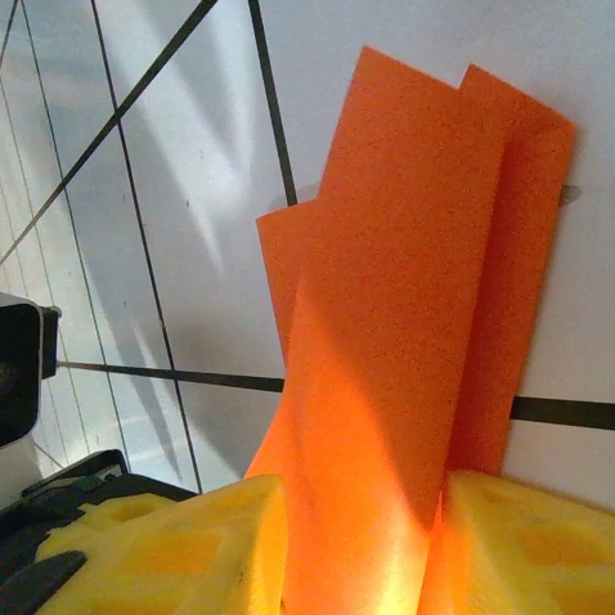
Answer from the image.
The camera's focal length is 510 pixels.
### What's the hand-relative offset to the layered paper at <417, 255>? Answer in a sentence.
Reaching the layered paper at <417, 255> means the fingers travel 0.8 cm right, 4.6 cm up and 0.3 cm forward.

